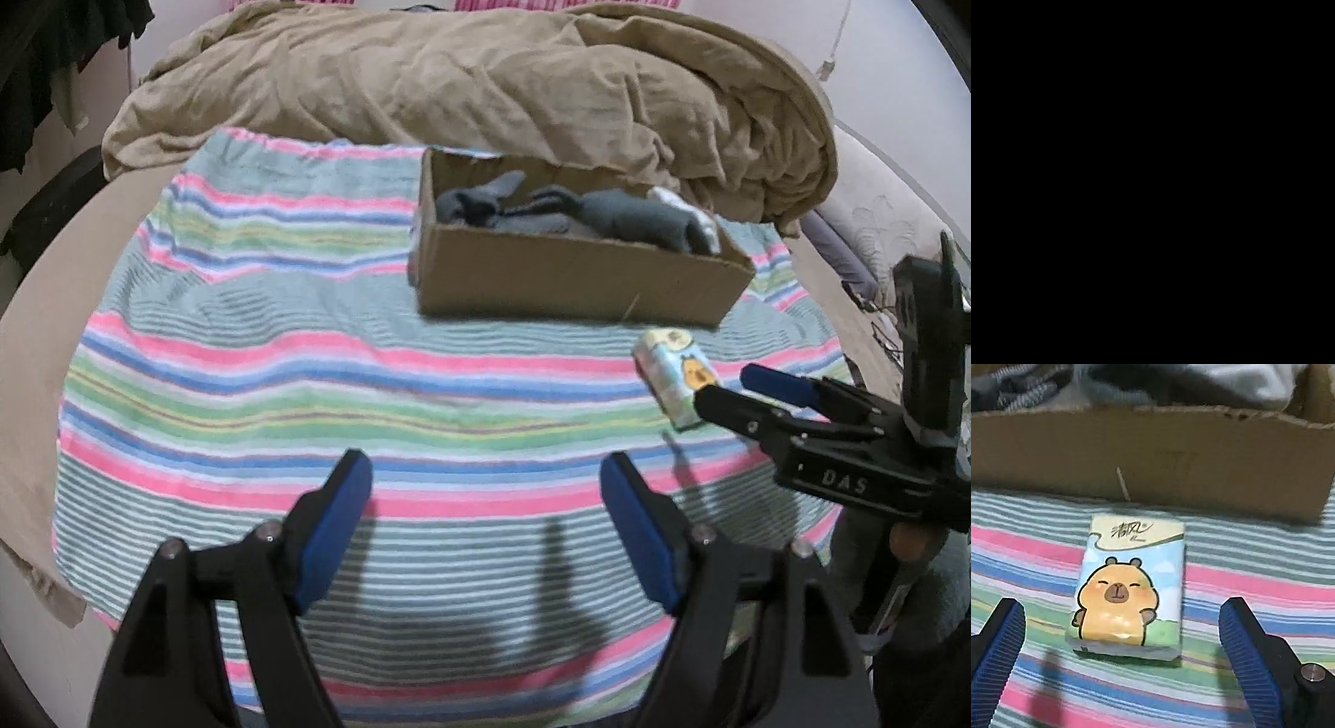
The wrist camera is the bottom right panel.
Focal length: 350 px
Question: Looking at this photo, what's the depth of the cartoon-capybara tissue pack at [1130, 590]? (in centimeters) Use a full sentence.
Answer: The depth of the cartoon-capybara tissue pack at [1130, 590] is 14.2 centimeters.

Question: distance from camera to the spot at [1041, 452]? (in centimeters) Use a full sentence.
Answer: The spot at [1041, 452] is at a depth of 17.9 centimeters.

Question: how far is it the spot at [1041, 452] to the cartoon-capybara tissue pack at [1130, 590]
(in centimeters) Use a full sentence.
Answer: Between the spot at [1041, 452] and the cartoon-capybara tissue pack at [1130, 590], the distance is 9.3 centimeters.

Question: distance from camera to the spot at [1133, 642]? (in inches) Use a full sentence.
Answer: Measured from the camera, the spot at [1133, 642] is 5.2 inches away.

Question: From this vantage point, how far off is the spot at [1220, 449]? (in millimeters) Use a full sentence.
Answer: From the viewpoint of this photo, the spot at [1220, 449] is 149 millimeters away.

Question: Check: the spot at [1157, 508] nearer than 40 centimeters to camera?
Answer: yep

